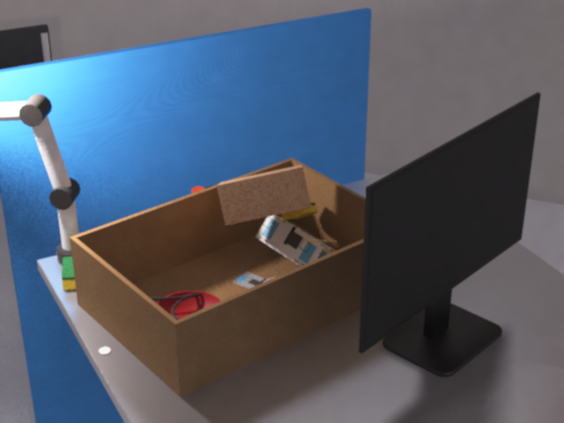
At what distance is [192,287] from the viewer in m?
2.266

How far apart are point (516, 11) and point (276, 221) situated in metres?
2.302

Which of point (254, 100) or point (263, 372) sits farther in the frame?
point (254, 100)

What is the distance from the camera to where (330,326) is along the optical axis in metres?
2.142

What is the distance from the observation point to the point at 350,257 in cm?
210.4

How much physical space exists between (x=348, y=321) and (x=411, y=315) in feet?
0.750

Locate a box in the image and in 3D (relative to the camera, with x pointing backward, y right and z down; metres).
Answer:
[263,195], at (-2.156, -0.038, -0.035)

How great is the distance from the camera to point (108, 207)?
271.4cm

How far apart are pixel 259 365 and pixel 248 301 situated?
15.0 centimetres

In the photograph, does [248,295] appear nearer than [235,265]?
Yes

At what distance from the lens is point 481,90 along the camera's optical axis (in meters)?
4.449

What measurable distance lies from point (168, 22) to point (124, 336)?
301.3 cm

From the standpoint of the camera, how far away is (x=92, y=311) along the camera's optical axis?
216.1cm

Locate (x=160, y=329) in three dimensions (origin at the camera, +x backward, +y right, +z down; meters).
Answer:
(-1.915, -0.228, 0.221)

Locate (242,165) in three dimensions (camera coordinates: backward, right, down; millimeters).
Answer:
(-2854, -110, -130)

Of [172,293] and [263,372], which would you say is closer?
[263,372]

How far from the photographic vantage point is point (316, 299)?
6.848 feet

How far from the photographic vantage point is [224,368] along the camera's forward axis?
78.34 inches
